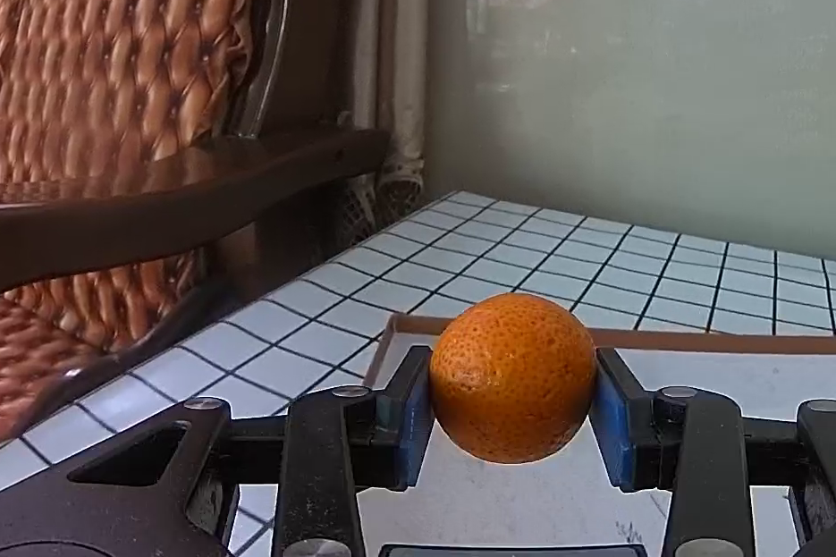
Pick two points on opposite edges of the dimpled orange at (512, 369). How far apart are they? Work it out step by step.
Actual size: about 3.5 cm
Opposite edges: (502, 464), (521, 294)
Apparent size = sqrt((521 - 502)^2 + (464 - 294)^2) = 171 px
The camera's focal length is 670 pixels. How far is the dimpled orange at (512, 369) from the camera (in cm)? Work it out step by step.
Distance = focal length * actual size / apparent size = 670 * 3.5 / 171 = 13.7 cm
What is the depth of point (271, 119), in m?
0.603
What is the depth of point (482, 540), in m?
0.251
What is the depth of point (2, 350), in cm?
58.1
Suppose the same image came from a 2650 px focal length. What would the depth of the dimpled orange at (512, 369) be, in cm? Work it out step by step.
Distance = focal length * actual size / apparent size = 2650 * 3.5 / 171 = 54.2 cm
